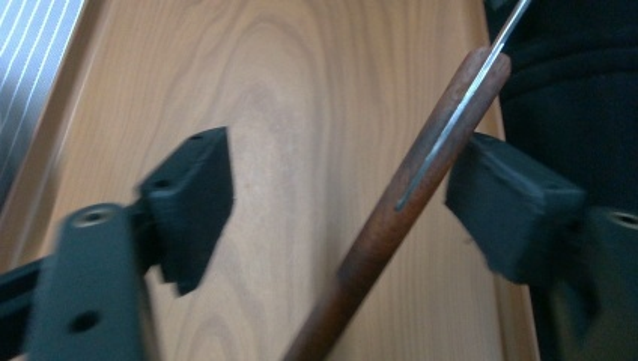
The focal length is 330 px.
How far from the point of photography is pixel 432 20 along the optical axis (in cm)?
20.3

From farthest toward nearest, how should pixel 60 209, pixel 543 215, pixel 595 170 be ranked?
pixel 60 209
pixel 595 170
pixel 543 215

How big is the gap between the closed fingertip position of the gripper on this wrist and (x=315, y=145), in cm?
7.7

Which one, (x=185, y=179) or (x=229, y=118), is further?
(x=229, y=118)

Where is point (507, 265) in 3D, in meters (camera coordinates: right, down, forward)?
(0.046, 0.021, 0.079)

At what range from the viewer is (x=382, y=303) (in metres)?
0.152

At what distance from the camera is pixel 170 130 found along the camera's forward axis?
196mm

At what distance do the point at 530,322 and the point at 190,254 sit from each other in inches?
5.63

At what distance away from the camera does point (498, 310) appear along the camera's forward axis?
146 mm

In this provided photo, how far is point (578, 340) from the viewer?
0.205 feet

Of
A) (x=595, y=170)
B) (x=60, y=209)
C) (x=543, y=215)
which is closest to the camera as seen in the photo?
(x=543, y=215)

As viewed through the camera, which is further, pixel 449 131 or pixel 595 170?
pixel 595 170

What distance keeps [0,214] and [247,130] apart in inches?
5.78

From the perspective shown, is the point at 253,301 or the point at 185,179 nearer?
the point at 185,179

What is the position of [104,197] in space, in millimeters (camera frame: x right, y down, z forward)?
(-123, 10, 186)

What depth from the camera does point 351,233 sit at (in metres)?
0.164

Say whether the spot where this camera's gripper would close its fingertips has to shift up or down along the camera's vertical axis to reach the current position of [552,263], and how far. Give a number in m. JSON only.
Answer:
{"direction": "down", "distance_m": 0.024}

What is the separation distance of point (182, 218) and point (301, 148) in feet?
0.364

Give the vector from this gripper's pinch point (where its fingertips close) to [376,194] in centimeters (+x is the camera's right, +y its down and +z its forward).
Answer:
(2.5, 1.2, 6.2)

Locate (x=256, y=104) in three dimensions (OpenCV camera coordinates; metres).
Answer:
(-0.038, -0.046, 0.196)

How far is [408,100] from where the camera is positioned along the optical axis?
7.32 inches

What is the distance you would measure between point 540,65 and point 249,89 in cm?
16.2

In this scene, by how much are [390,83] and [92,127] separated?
185mm

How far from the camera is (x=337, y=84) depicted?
194 mm

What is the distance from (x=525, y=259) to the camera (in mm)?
75

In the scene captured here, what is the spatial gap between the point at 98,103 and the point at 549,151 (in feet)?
0.862

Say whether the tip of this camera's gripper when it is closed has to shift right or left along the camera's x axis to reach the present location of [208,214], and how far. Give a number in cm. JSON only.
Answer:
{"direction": "left", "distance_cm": 3.6}
